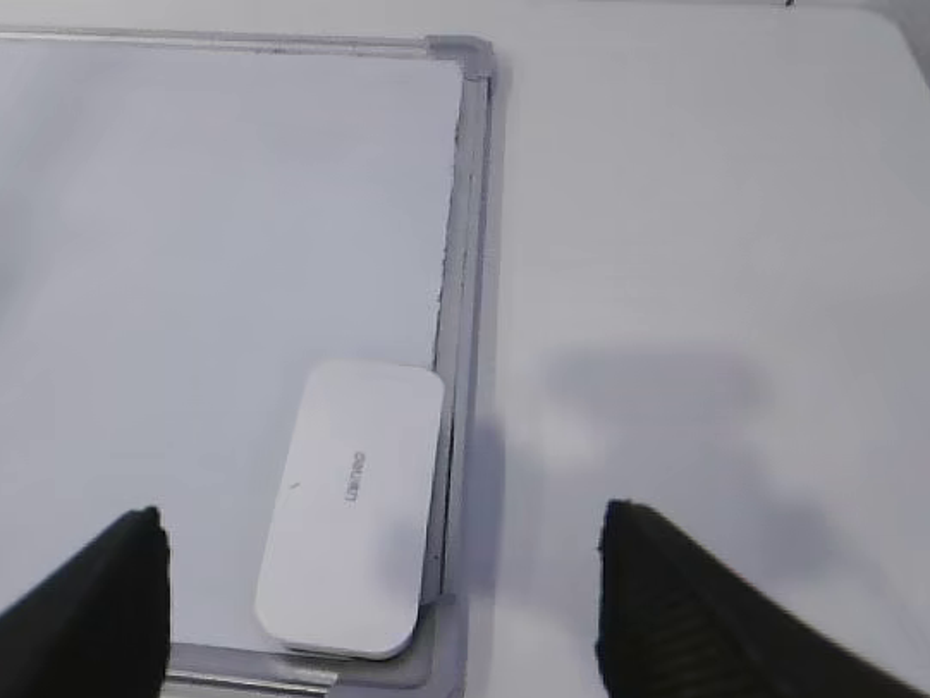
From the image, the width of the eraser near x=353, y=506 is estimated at 6.1 cm.
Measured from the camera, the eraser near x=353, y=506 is 33.2 cm away.
